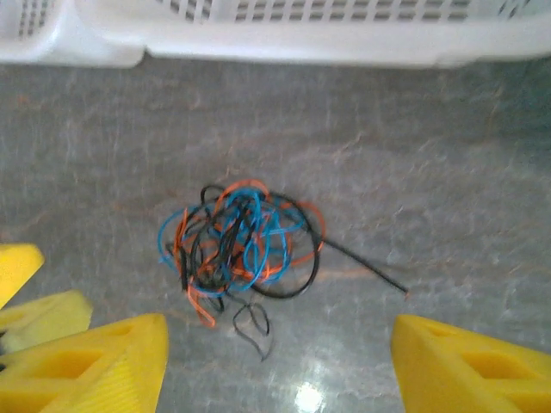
Suppose you drive the end effector forward by 0.08 m. Would you still come up short of the white basket at (64,32)? Yes
How far left or right of the fingertips is the white basket at (64,32), in metres? Round it. Number only. Positive means right. -0.13
up/down in my cam frame to face the white basket at (64,32) up
